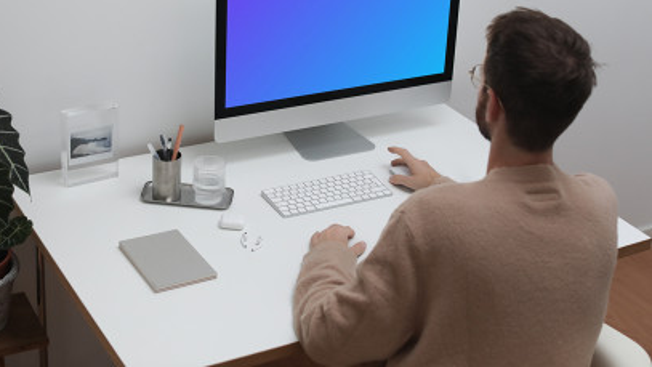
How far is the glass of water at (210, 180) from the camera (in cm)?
232.2
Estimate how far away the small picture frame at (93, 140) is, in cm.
239.6
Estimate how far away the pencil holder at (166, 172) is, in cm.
231.4
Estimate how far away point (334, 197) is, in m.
2.367
